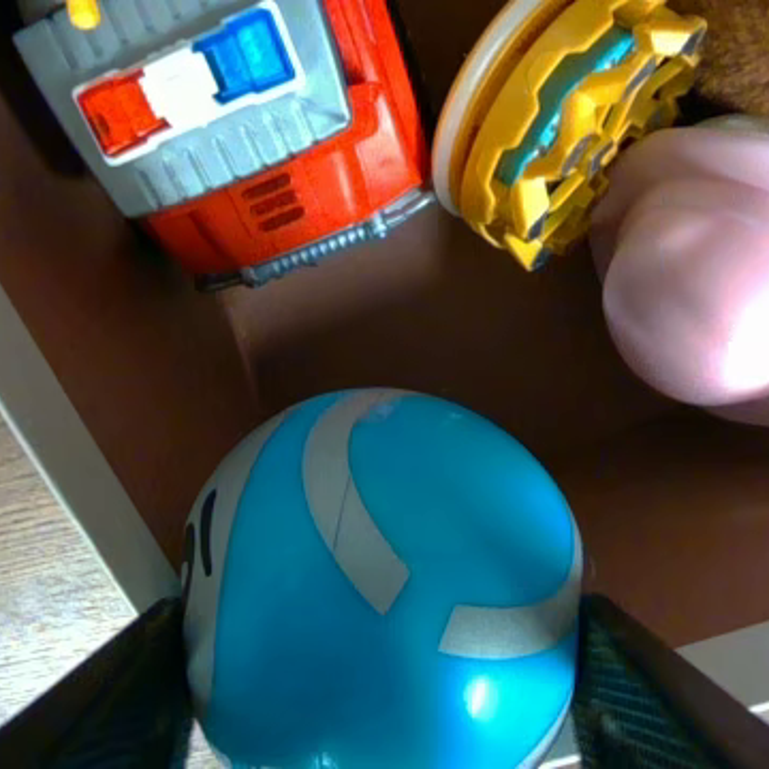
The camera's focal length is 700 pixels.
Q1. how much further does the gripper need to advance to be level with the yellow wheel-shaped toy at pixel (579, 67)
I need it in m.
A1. 0.051

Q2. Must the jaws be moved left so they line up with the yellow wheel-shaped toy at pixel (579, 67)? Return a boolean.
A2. false

